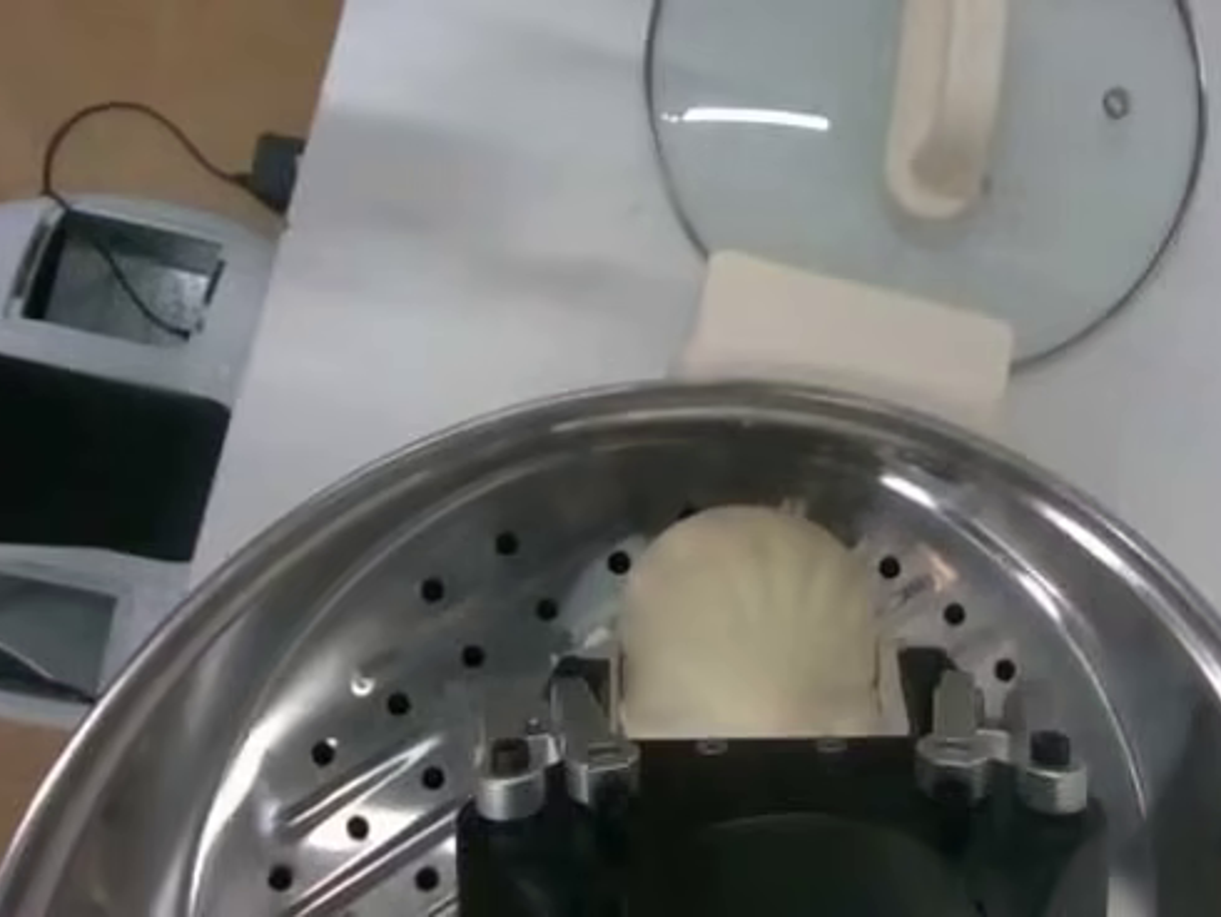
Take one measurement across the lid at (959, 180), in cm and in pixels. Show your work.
Real span ≈ 26.7 cm
Opposite edges: (666, 180), (1194, 180)
Apparent span = 1194 − 666 = 528 px
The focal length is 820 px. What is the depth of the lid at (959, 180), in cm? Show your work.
Distance = focal length × real span ÷ apparent span = 820 × 26.7 ÷ 528 = 41.5 cm
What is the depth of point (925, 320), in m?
0.199
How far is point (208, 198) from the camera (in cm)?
110.1
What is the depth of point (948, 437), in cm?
22.5
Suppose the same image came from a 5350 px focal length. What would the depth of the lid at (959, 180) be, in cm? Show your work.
Distance = focal length × real span ÷ apparent span = 5350 × 26.7 ÷ 528 = 270.5 cm
